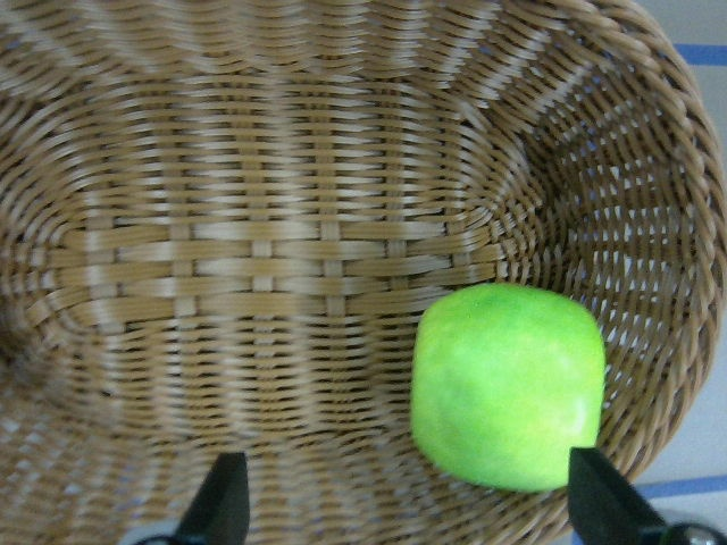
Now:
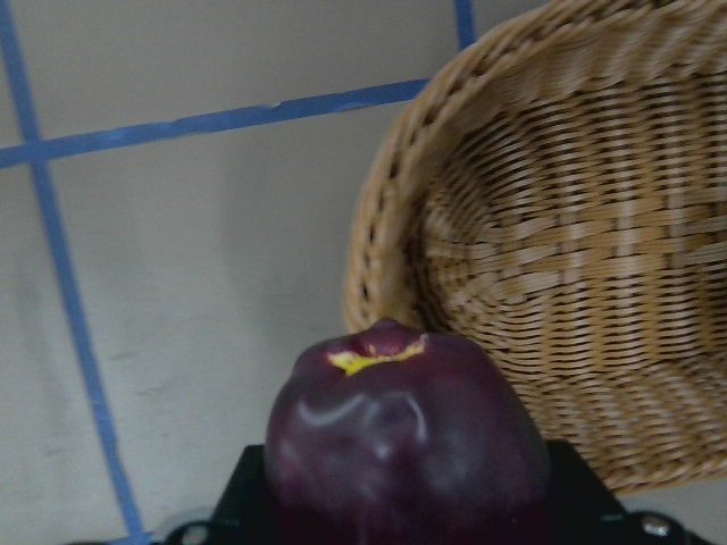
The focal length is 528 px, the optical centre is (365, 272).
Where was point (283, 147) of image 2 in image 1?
out of view
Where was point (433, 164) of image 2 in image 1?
out of view
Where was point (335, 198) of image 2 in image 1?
out of view
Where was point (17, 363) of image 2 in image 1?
out of view
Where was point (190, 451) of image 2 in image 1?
out of view
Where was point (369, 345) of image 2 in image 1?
out of view
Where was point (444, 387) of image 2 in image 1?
out of view
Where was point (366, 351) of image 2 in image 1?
out of view
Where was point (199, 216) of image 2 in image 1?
out of view
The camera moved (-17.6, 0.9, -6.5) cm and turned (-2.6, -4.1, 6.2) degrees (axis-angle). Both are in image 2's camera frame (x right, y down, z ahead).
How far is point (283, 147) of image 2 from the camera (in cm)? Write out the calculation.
In image 1: out of view, so can't triangulate
Estimated depth: about 28.5 cm
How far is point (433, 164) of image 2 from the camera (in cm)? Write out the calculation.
In image 1: out of view, so can't triangulate
Estimated depth: about 27.1 cm
